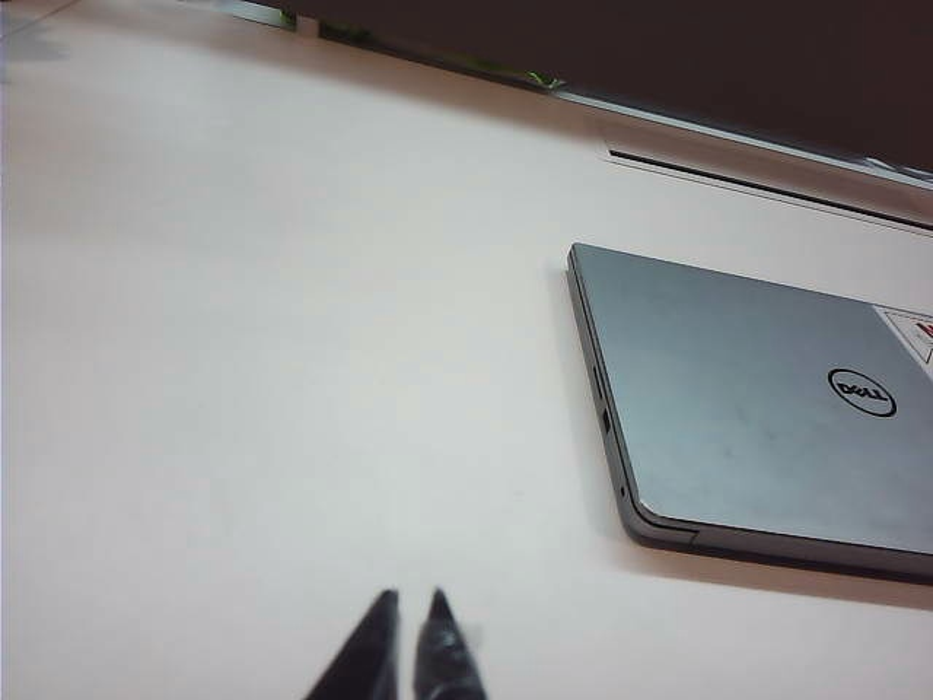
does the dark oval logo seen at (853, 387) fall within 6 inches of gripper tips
no
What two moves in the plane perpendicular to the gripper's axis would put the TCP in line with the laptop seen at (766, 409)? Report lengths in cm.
right: 15.8, down: 11.7
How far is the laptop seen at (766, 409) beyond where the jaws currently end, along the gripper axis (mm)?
228
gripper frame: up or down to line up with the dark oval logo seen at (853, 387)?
down
